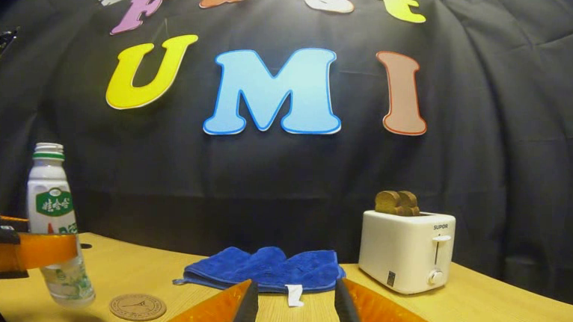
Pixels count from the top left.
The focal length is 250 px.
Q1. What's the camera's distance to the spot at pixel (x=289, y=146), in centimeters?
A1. I'd say 64.1 centimeters.

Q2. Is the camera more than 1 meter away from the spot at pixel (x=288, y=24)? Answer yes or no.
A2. No

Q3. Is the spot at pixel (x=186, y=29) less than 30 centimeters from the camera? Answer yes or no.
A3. No

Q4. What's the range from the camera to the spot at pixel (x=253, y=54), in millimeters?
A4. The spot at pixel (x=253, y=54) sits about 700 millimeters away.

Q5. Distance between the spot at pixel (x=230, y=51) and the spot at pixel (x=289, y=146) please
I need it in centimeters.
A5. That's roughly 42.5 centimeters.

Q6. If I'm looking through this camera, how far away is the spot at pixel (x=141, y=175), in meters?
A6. Roughly 0.624 meters.

